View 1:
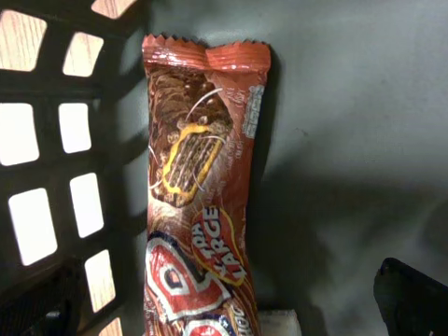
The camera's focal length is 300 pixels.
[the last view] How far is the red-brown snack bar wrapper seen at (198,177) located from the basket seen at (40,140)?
0.058 meters.
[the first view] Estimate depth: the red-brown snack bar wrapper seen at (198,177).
0.105 meters.
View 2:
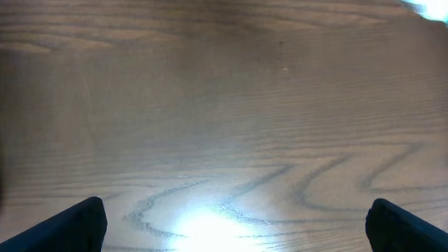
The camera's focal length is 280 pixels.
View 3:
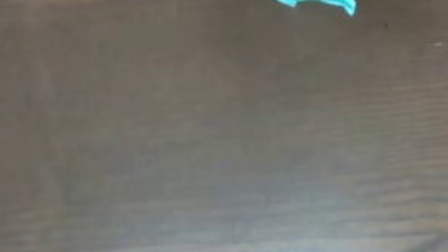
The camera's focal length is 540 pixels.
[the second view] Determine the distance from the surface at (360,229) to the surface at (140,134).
0.316 meters.
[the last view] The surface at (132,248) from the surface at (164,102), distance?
0.093 meters.
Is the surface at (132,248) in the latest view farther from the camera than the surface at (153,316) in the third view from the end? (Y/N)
Y.
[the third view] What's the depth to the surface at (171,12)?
0.361 meters.
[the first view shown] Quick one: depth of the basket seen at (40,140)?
0.108 meters.
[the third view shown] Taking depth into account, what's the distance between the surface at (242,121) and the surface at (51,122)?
0.117 meters.
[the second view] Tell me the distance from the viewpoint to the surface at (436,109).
0.381 meters.
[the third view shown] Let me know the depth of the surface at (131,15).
0.363 meters.
